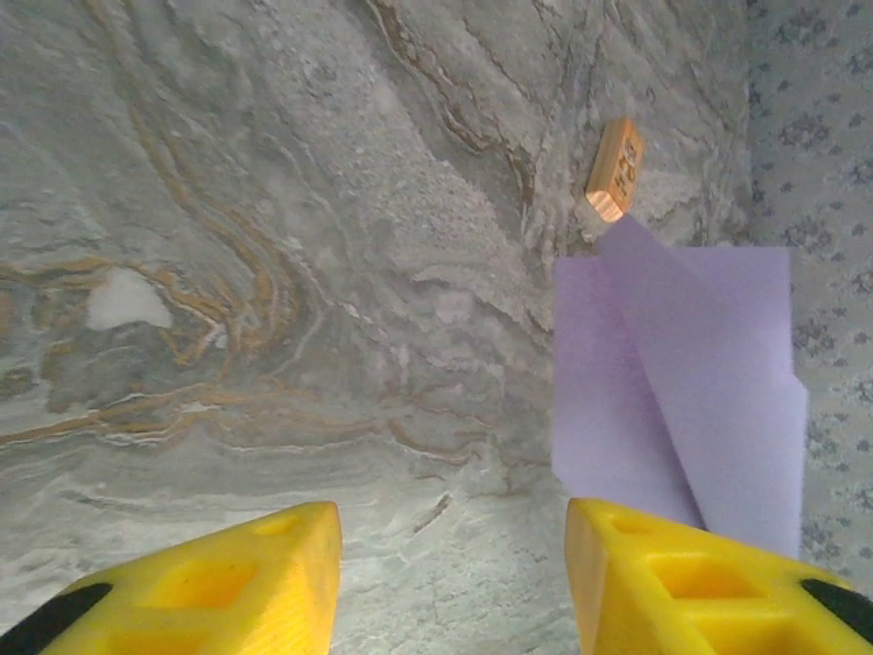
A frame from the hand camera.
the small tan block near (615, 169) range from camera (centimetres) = 32.3
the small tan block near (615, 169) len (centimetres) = 6.5
